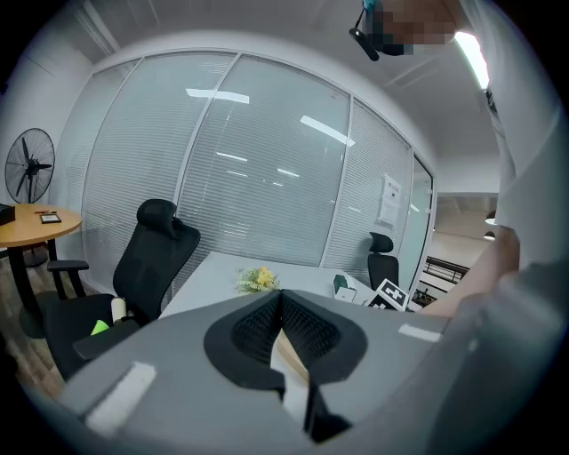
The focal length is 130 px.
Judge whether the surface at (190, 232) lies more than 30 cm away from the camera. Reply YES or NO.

YES.

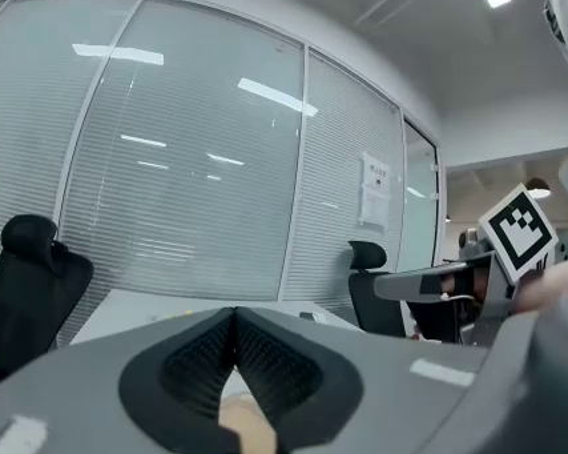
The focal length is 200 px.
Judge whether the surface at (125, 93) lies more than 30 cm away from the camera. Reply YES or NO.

YES.

